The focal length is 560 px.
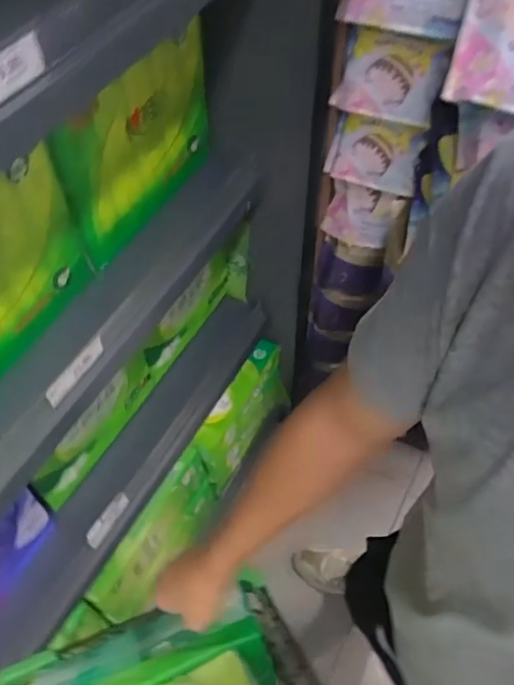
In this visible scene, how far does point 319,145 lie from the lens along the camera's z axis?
0.969m

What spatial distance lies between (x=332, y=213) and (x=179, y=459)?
1.819ft

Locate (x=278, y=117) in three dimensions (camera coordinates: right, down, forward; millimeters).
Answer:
(32, -352, 894)

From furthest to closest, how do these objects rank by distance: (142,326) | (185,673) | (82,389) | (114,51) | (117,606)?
(117,606), (142,326), (82,389), (185,673), (114,51)

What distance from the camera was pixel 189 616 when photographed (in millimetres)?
590

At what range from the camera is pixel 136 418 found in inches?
41.74

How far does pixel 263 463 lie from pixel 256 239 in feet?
2.176

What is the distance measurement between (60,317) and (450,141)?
1.861ft

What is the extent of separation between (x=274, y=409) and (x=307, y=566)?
15.38 inches

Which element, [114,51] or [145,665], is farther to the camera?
[145,665]

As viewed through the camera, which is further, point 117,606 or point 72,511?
point 117,606

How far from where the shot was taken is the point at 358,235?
3.245ft

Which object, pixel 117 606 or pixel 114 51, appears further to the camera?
pixel 117 606

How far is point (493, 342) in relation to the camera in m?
0.291

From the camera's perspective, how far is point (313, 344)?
1.245 meters

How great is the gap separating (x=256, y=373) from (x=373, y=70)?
67.0 centimetres

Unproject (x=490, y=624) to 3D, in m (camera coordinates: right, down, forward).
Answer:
(0.142, 0.172, 0.340)

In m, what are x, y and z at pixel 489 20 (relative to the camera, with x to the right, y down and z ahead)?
(0.255, -0.354, 0.642)

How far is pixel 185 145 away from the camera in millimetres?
874

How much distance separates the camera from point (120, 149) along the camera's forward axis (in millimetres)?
760

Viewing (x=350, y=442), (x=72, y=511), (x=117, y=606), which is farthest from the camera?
(x=117, y=606)

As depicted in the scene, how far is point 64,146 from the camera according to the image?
0.678m

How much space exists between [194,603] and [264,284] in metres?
0.714
